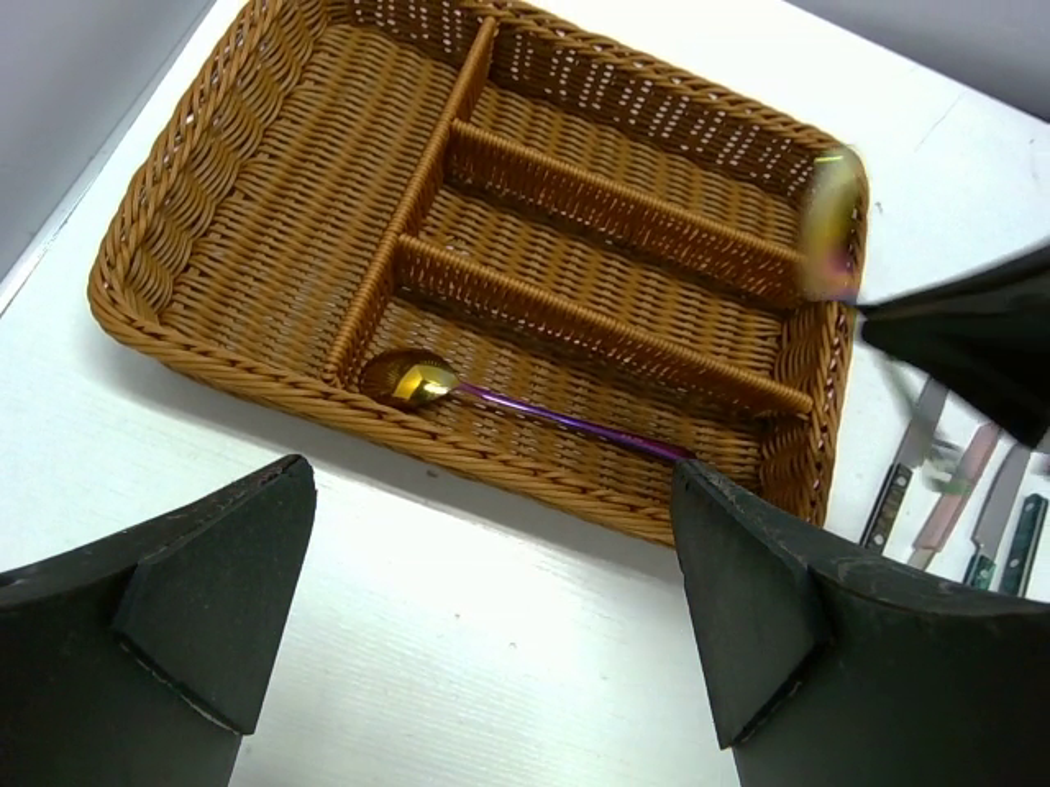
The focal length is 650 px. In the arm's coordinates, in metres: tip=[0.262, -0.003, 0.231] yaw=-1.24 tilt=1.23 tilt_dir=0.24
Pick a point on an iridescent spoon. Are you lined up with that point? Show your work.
Iridescent spoon: pixel (399, 377)
Where the gripper would land, going straight down: (409, 559)
Offset right in the image ≈ -0.013 m
Offset up in the image ≈ 0.098 m
Image right, in the arm's axes = (cos(yaw), sin(yaw)) = (cos(-1.24), sin(-1.24)) = (0.325, -0.946)
Image up, in the arm's axes = (-sin(yaw), cos(yaw)) = (0.946, 0.325)
Move = offset right × image right + offset up × image up = -0.013 × (0.325, -0.946) + 0.098 × (0.946, 0.325) = (0.088, 0.044) m
Target = tip + move = (0.262, -0.003) + (0.088, 0.044) = (0.350, 0.041) m
Distance to move = √(0.088² + 0.044²) = 0.098 m
Lined up (within 0.02 m)? 0.098 ≥ 0.02, so no
